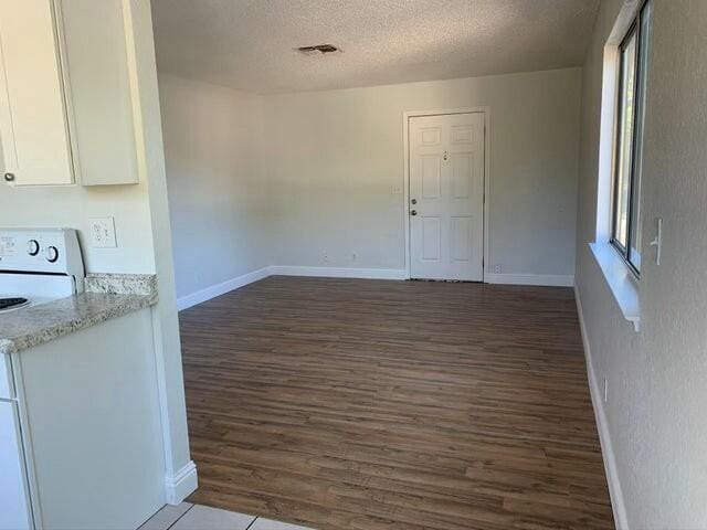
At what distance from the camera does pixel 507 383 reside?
10.9 ft

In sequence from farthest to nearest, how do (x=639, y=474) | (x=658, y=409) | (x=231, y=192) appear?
(x=231, y=192), (x=639, y=474), (x=658, y=409)

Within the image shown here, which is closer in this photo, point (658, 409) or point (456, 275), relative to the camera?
point (658, 409)

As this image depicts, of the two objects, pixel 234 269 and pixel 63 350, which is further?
pixel 234 269

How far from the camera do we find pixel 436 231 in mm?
6500

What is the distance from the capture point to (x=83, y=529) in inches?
71.5

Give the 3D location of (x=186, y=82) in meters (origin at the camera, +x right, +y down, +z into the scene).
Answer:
(-1.75, -1.91, 5.43)

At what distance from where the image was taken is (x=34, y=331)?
5.29ft

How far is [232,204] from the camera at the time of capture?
6.39 metres

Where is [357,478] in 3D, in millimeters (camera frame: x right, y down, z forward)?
(17, 965, 2340)

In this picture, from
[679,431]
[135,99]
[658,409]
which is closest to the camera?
[679,431]

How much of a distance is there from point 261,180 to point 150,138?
5095 mm

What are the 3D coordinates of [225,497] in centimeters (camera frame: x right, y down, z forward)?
(-55, 100, 223)

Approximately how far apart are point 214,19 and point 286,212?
12.1 ft

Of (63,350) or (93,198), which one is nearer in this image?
(63,350)

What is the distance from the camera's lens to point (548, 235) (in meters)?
6.03

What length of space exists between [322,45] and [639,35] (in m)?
2.63

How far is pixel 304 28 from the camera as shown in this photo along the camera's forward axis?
385 centimetres

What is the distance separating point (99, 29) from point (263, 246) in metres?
5.35

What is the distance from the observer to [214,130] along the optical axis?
5.97 metres

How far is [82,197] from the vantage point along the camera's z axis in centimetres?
210

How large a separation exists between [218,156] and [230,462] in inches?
169

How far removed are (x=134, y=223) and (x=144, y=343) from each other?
1.59 feet
